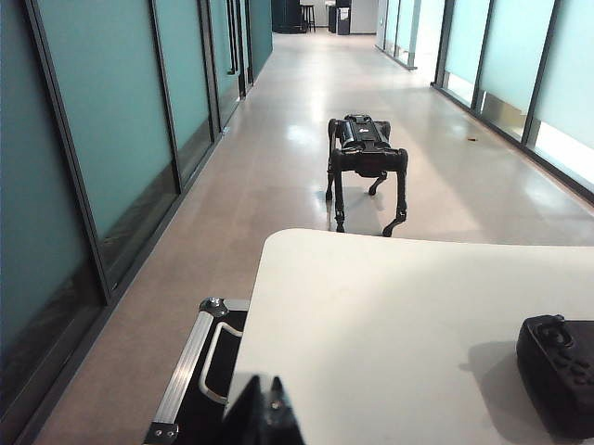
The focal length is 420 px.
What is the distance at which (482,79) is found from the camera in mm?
3804

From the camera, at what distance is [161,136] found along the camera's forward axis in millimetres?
2069

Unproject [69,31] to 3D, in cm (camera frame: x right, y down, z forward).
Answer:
(-69.5, -56.9, 124.5)

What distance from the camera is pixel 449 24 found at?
14.978ft

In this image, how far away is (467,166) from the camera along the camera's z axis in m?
2.86

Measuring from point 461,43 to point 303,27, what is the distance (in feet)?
12.16

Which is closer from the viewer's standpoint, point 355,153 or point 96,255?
point 96,255

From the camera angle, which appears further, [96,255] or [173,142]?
[173,142]

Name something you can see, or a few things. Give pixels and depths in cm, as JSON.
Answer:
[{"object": "remote control", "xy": [561, 371], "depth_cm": 34.2}, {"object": "robot dog", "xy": [365, 158], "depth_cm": 176.8}]

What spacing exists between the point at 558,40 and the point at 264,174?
2047 millimetres

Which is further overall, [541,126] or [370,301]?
[541,126]

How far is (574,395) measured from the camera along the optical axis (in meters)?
0.32

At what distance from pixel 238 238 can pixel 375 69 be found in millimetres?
4738

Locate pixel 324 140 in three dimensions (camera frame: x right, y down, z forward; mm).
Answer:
(154, -665, 3356)

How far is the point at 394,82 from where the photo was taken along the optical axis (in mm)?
5368

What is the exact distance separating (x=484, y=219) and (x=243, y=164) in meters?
1.57

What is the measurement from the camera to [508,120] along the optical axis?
3393mm

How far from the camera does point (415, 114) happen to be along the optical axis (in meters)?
4.06
